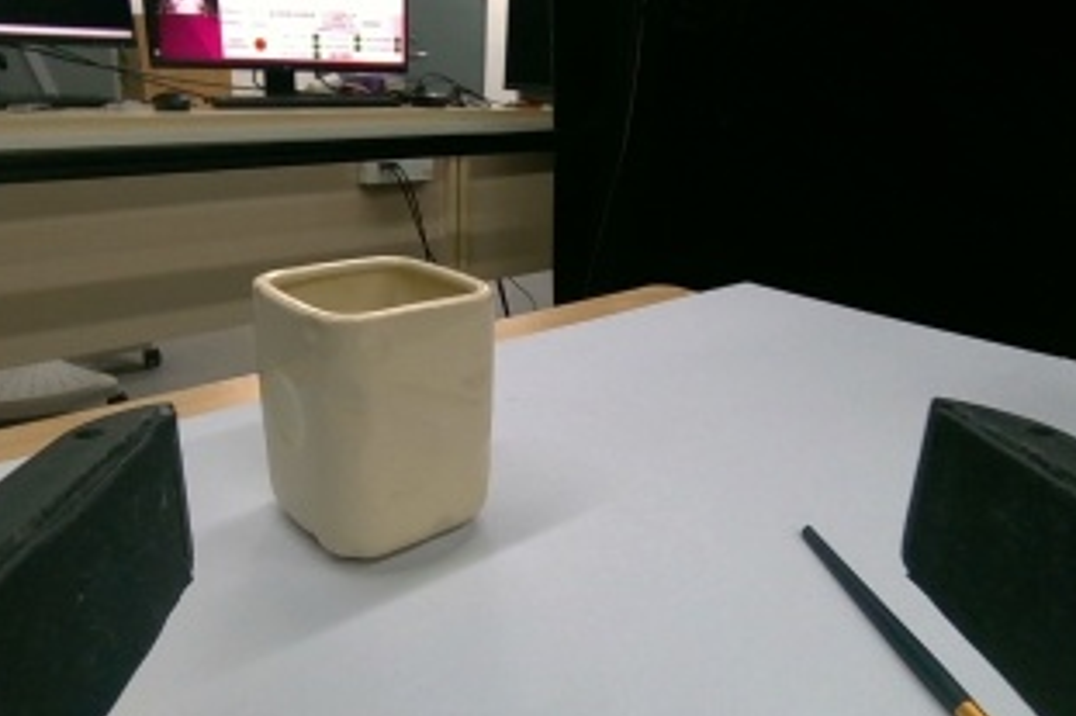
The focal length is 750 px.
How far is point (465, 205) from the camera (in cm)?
179.3
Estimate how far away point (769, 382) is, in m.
0.50
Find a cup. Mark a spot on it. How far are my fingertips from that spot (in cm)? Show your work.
Where the fingertips would meet: pixel (528, 433), depth ≈ 11.4 cm
Cup: pixel (375, 323), depth ≈ 26.8 cm
Ahead = object depth - fingertip depth = 26.8 - 11.4 = 15.4 cm
Right of the fingertips ≈ -4.2 cm
Down from the fingertips ≈ -2.9 cm
Straight-line distance = sqrt(ahead^2 + right^2 + down^2) = sqrt(15.4^2 + (-4.2)^2 + (-2.9)^2) = 16.2 cm
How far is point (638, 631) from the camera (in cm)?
27.4
